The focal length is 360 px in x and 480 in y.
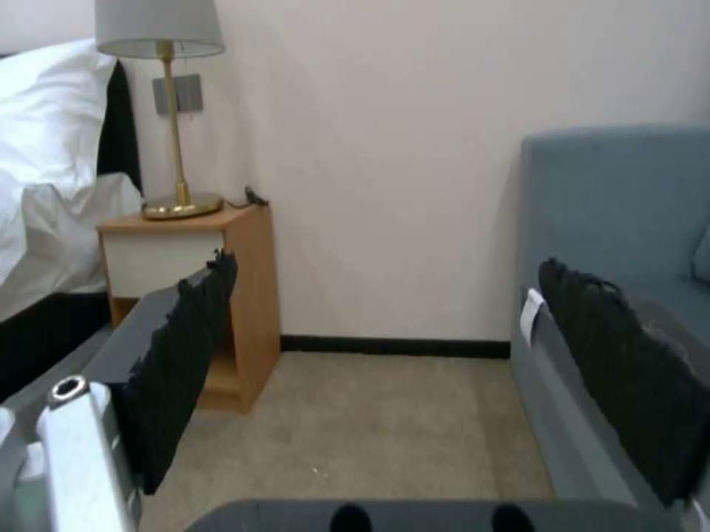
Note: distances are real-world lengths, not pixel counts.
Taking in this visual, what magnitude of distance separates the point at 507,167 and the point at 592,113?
259mm

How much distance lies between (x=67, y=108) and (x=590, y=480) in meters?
1.51

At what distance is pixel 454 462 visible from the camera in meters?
0.89

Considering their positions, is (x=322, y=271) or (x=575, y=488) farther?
(x=322, y=271)

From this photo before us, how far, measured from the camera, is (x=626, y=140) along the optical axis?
0.92 meters

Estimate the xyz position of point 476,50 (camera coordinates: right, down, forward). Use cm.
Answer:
(36.7, -49.2, 108.0)

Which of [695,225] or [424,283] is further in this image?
[424,283]

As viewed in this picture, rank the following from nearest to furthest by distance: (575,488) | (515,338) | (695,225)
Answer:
(575,488) → (695,225) → (515,338)

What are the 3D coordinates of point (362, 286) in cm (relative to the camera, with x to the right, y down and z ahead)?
(2.8, 5.1, 129.2)

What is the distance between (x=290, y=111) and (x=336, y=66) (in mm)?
189

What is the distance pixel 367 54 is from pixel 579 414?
93.6cm

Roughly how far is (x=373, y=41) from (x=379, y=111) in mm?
161

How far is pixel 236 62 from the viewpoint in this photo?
3.961 ft

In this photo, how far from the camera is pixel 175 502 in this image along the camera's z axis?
2.704ft

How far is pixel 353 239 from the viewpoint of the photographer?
49.71 inches

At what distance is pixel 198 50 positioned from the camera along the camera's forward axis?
1.06 m

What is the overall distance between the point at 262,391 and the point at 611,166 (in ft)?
3.68

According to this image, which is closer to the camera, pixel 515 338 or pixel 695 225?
pixel 695 225

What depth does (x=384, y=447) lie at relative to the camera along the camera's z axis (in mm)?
945

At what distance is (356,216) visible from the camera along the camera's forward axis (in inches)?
49.04

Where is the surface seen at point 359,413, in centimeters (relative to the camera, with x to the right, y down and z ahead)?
(1.2, 32.3, 106.1)

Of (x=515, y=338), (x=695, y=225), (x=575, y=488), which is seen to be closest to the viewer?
(x=575, y=488)

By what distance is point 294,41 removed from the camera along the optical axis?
1162mm
